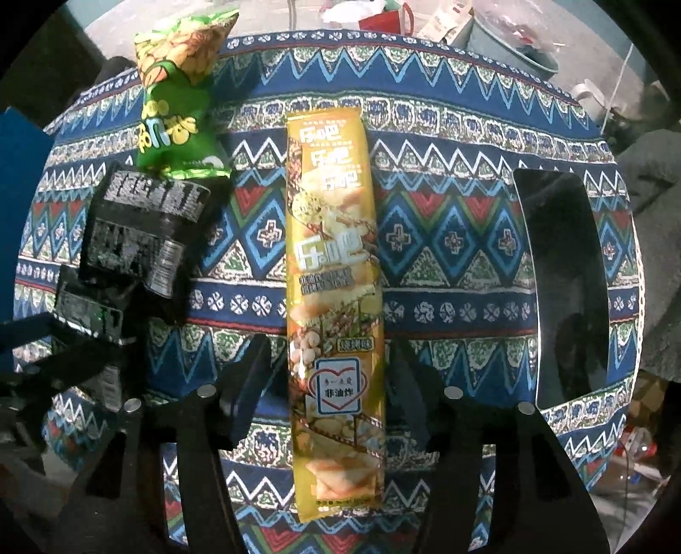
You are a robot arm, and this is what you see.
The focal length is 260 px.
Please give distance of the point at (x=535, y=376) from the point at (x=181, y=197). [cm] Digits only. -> 23.3
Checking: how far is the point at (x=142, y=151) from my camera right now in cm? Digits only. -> 11.9
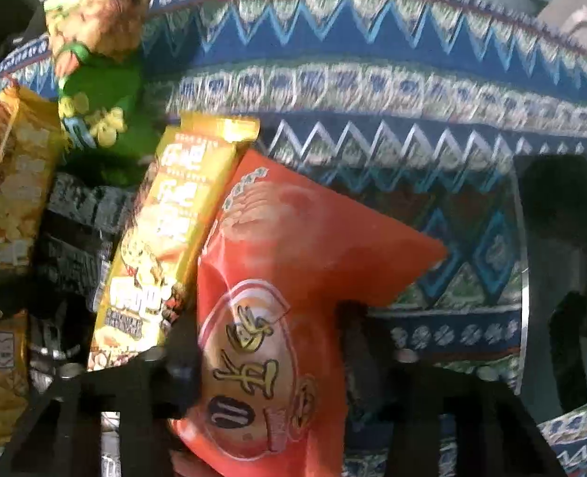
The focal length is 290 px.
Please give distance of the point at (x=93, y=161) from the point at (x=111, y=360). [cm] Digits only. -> 9.9
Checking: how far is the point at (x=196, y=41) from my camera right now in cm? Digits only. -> 13.9
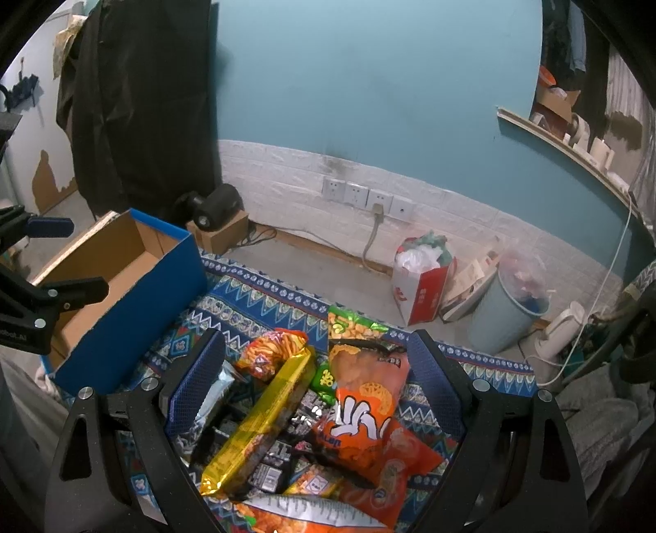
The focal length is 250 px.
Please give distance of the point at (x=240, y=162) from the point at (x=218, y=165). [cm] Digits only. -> 12.7
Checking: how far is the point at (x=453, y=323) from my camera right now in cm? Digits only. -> 83.4
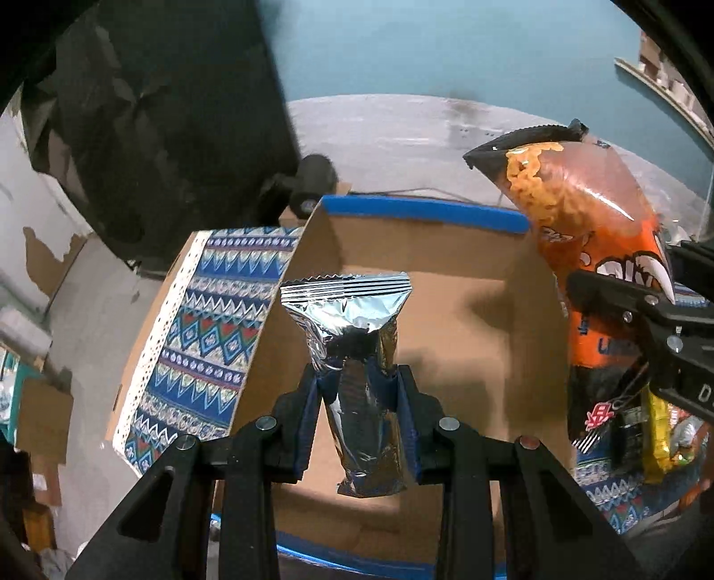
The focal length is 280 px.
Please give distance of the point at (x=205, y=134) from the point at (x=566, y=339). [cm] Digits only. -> 65.7
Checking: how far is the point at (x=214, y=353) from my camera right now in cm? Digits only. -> 31.9
